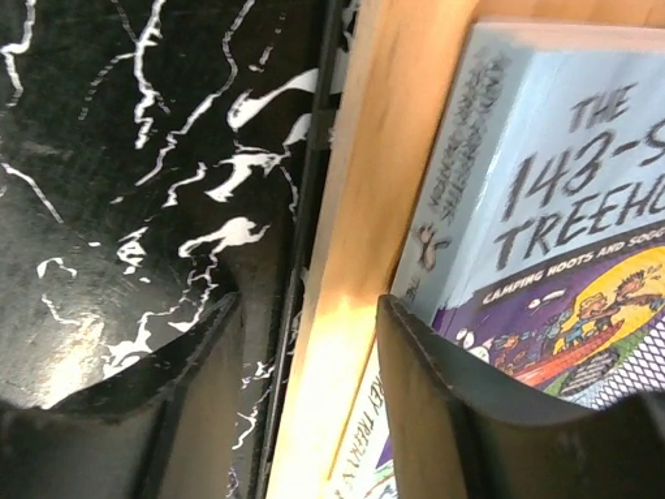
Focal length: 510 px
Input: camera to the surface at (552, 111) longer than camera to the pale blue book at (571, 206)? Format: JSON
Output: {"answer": false}
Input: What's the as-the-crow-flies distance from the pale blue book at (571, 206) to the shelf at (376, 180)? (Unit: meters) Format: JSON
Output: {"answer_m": 0.055}
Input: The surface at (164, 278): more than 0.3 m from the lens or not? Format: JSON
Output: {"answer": false}
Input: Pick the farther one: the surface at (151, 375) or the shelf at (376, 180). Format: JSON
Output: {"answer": "shelf at (376, 180)"}
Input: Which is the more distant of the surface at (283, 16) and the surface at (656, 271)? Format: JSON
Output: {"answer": "surface at (656, 271)"}
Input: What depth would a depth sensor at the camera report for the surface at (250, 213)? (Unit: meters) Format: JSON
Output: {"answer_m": 0.132}
